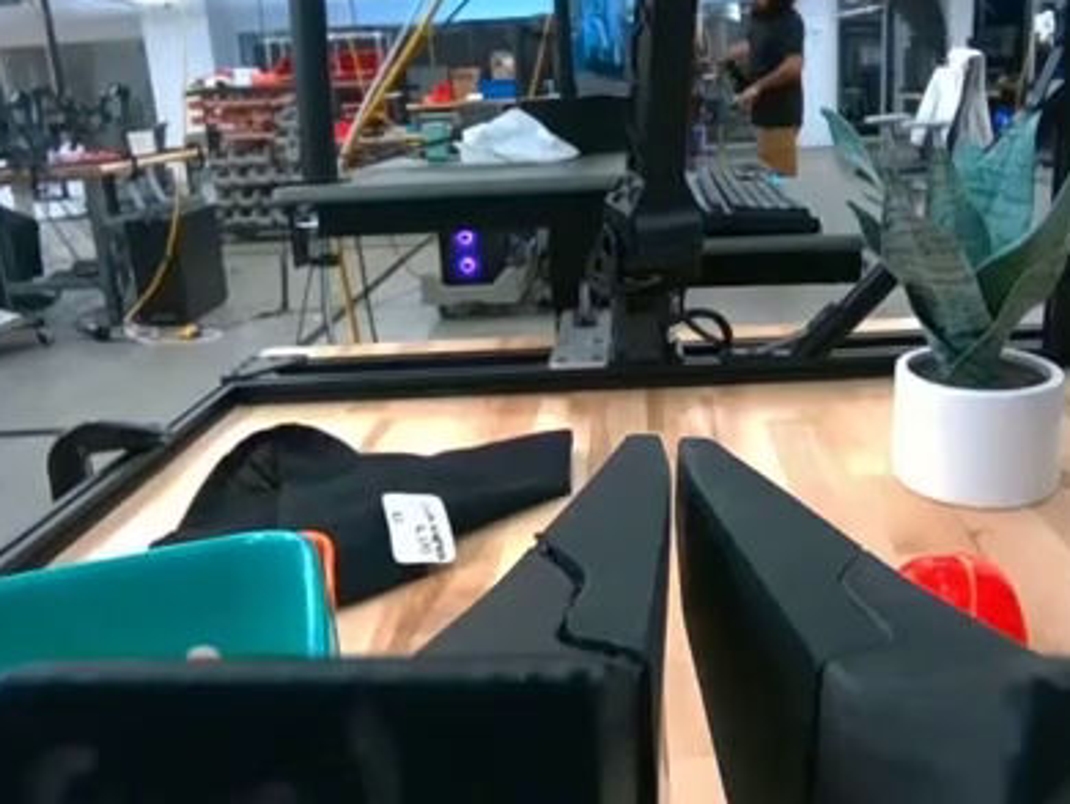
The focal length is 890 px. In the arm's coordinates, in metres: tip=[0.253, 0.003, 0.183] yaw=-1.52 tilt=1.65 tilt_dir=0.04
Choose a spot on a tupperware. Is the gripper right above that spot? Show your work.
Tupperware: at (116, 613)
Spot straight below the gripper: below the picture
Error right in the picture: about -0.206 m
Error up in the picture: about 0.204 m
Picture right, in the arm's axes = (cos(yaw), sin(yaw)) = (cos(-1.52), sin(-1.52)) = (0.051, -0.999)
Picture up, in the arm's axes = (-sin(yaw), cos(yaw)) = (0.999, 0.051)
Move = error right * picture right + error up * picture up = -0.206 * (0.051, -0.999) + 0.204 * (0.999, 0.051) = (0.193, 0.216) m
Target = tip + move = (0.253, 0.003) + (0.193, 0.216) = (0.446, 0.219) m
Length of the move = sqrt(0.193^2 + 0.216^2) = 0.290 m
Lined up (within 0.02 m)? 0.290 >= 0.02, so no
